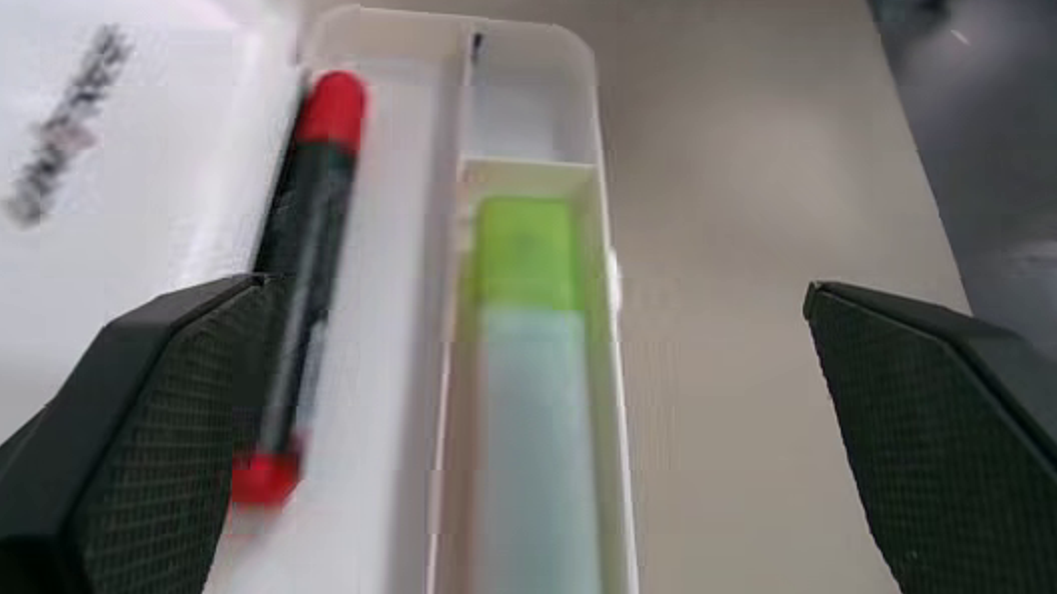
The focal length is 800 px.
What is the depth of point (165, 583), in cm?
7.1
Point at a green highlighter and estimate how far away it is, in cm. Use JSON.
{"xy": [535, 555], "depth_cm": 14.8}
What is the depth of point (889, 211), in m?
0.23
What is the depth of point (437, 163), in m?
0.22
